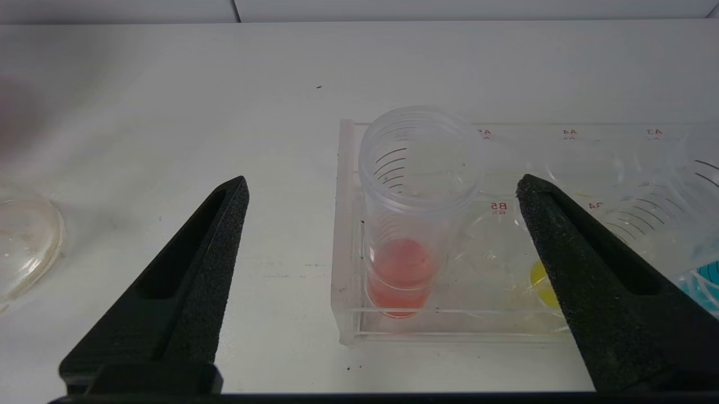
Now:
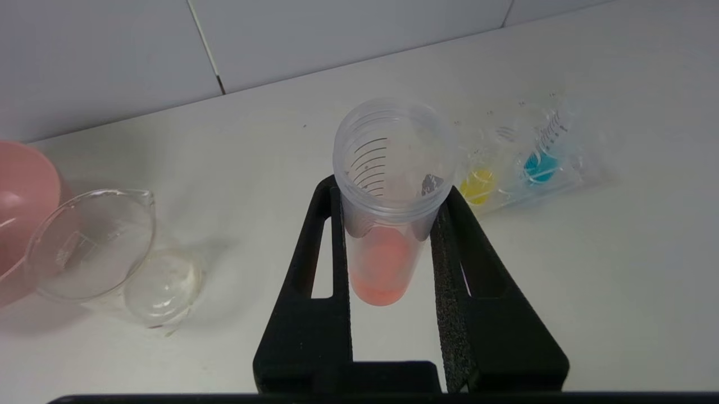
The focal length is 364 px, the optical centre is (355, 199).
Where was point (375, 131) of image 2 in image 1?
moved
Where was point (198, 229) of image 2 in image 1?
[95, 187]
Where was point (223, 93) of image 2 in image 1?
[237, 19]
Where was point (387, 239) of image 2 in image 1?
moved
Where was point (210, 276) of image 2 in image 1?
[67, 264]
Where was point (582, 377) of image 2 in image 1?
out of view
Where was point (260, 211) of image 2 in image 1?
[189, 189]
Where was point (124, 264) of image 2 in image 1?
out of view
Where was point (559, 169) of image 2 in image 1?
out of view
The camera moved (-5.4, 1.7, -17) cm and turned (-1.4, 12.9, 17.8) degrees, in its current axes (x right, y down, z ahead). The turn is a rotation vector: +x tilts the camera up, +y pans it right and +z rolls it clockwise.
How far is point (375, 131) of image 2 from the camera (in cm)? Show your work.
Same point in image 1: it moved, so can't triangulate
Estimated depth ≈ 11.5 cm
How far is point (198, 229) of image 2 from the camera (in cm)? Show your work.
Same point in image 1: (95, 187)
Lens distortion: small
Corrected for the turn = (95, 187) rotated by (1.4, -12.9, -17.8) degrees = (-43, 287)
Parallax in x = -43 − 198 = -241 px
Pixels from centre = -43 − 355 = -398 px
Depth = (focal length × move right − pixels from centre × move ahead) / parallax = (364 × (-5.4) − (-398) × (-17)) / (-241) = (-1965.6 − 6766) / (-241) = -8731.6 / (-241) = 36.2 cm
